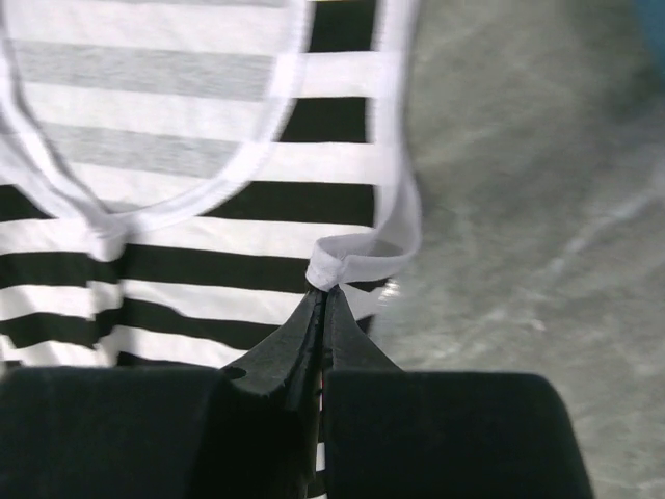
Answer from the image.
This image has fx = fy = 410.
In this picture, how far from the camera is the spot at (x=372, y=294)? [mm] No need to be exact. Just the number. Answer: 206
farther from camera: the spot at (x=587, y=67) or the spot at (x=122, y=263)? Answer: spot at (x=122, y=263)
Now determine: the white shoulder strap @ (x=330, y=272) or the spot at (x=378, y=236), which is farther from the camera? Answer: spot at (x=378, y=236)
